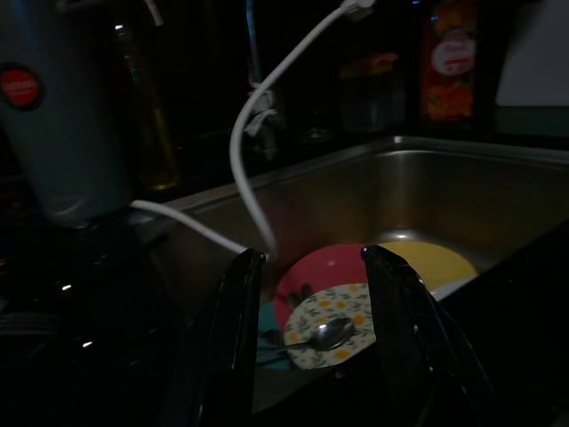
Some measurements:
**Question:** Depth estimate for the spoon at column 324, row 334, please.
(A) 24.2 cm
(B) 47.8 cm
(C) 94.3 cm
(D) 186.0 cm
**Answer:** B

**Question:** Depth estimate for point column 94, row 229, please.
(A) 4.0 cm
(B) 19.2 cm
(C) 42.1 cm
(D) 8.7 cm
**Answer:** C

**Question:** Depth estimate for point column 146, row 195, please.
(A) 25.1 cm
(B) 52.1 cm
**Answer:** B

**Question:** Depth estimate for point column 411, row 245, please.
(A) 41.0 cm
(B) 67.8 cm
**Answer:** B

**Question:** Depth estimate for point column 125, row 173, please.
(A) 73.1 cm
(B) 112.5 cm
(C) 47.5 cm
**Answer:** C

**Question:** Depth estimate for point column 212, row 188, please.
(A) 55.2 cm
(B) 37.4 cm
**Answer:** A

